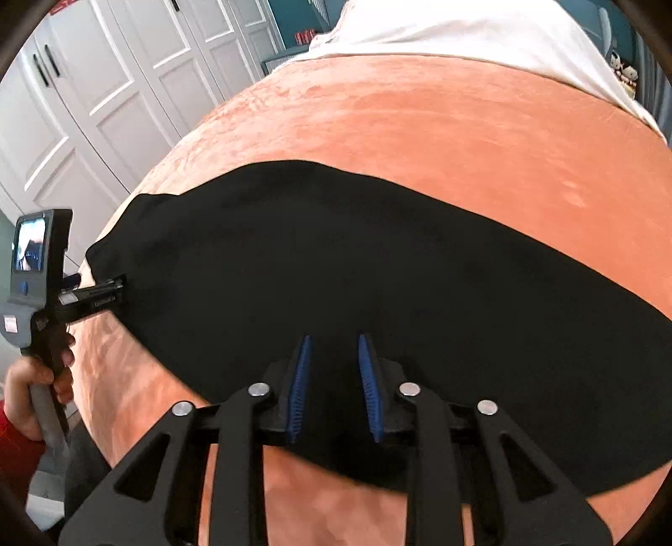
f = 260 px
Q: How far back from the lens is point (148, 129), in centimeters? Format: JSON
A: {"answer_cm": 82.4}
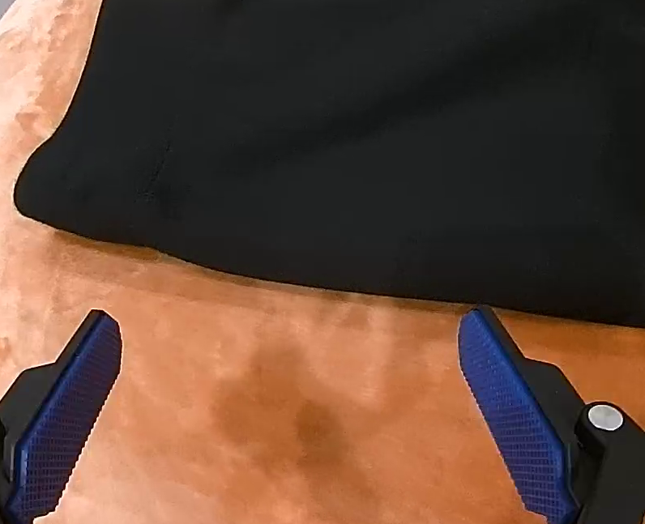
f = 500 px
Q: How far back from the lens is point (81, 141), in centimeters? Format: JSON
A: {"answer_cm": 23.6}
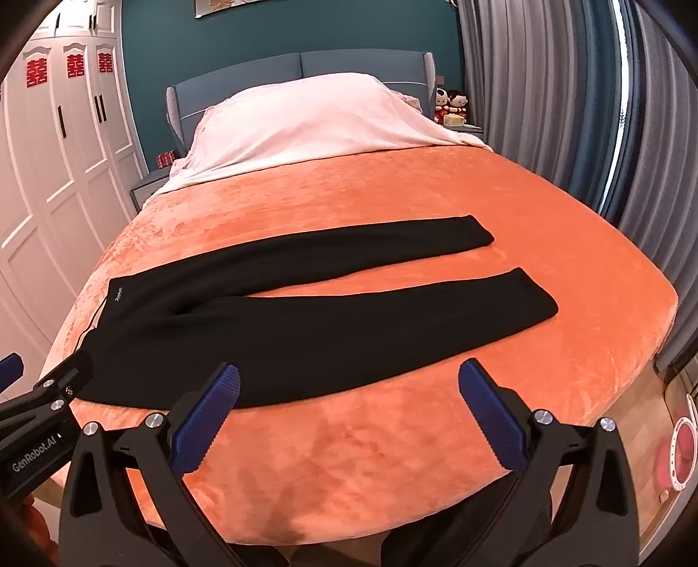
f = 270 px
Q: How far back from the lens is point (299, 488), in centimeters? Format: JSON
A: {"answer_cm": 21.3}
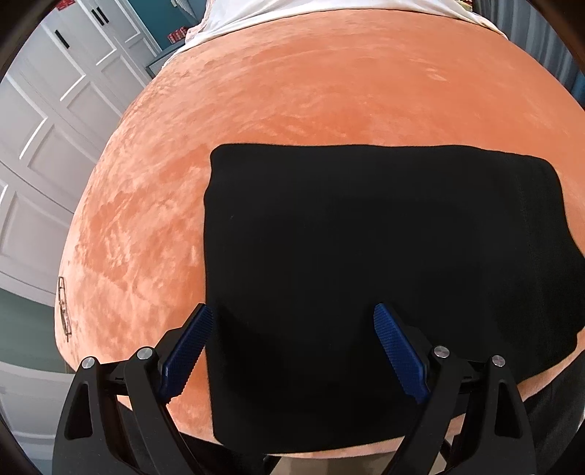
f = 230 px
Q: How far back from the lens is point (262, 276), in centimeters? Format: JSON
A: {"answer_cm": 16.5}
